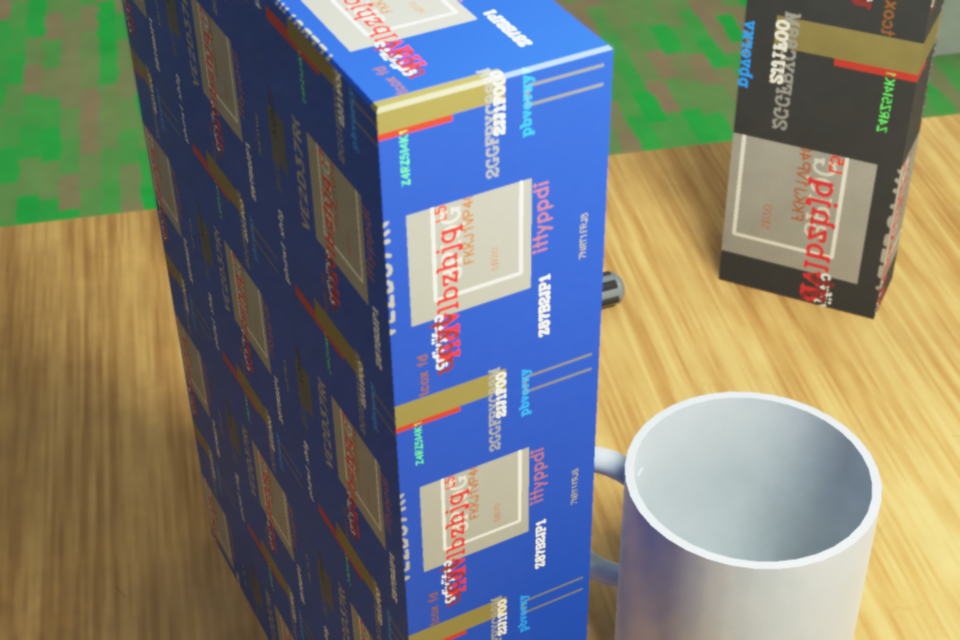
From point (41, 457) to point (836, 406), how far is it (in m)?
0.37

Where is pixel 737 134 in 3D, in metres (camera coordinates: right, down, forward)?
(0.124, -0.090, 0.759)

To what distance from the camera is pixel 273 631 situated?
2.014 ft

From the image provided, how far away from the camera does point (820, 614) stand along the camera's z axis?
54.4 centimetres

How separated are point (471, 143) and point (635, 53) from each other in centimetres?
196.3

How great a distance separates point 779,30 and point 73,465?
0.38m

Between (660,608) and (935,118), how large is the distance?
0.49m

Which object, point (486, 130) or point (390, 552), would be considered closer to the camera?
point (486, 130)

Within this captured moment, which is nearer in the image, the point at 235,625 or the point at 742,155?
the point at 235,625

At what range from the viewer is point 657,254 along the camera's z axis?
833 mm

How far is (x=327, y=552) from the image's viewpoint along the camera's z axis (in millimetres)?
492

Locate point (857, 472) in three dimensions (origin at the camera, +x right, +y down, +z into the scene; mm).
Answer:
(137, 55, 572)

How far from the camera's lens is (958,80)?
7.203 feet

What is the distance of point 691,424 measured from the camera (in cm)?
59.5

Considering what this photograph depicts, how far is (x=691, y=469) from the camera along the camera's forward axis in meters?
0.61

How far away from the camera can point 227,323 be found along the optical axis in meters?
0.52

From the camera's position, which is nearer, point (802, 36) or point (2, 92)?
point (802, 36)
